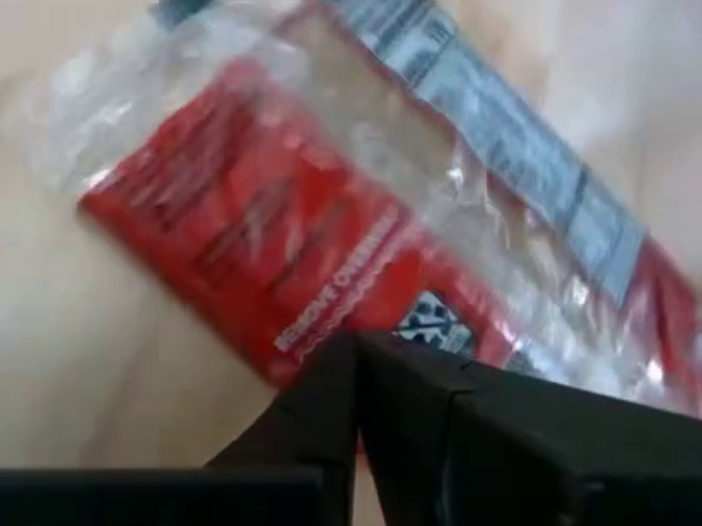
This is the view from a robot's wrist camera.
how far away is point (325, 175) from the camera in this shot
(in centimetres)
Answer:
It's 12.5cm away.
How far back from the lens is point (316, 397) (centimetres)?
Answer:
About 7.7cm from the camera.
Need to know the nearer one: point (555, 157) or point (231, 197).
Answer:
Point (231, 197) is the nearer one.
Report the depth value at point (574, 166). (in centimetres)
Answer:
It's roughly 17.4cm from the lens.
